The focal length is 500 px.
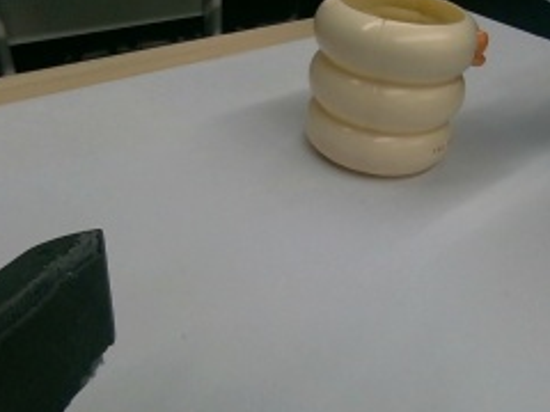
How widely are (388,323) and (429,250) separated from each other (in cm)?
6.2

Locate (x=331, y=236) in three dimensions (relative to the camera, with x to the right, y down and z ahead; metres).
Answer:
(0.032, 0.018, 0.279)

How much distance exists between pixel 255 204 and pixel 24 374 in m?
0.236

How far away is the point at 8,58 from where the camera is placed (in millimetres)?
1485

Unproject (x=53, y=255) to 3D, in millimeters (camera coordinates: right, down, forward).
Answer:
(-33, 7, 77)

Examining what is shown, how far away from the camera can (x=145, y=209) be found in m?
0.288

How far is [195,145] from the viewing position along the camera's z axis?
0.345m

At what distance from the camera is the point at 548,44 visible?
57.7 centimetres

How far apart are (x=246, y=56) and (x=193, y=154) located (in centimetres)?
17.7

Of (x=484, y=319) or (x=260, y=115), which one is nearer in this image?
(x=484, y=319)

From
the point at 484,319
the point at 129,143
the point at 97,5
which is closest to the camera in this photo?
the point at 484,319

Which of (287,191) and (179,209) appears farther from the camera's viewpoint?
(287,191)

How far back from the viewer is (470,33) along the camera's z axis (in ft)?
0.925

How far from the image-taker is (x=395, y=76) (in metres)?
0.281

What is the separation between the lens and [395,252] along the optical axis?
27.2 centimetres

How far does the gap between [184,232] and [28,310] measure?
210mm

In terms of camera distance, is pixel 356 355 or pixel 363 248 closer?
pixel 356 355

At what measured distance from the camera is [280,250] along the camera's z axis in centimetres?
26.7

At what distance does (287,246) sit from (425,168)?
0.386ft

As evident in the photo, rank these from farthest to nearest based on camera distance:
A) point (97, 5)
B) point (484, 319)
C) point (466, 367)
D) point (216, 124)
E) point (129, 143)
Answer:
1. point (97, 5)
2. point (216, 124)
3. point (129, 143)
4. point (484, 319)
5. point (466, 367)

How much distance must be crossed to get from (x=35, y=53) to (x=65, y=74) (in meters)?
1.329

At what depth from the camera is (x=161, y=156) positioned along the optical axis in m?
0.331

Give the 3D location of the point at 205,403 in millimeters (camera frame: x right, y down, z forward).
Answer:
(-27, 78, 196)
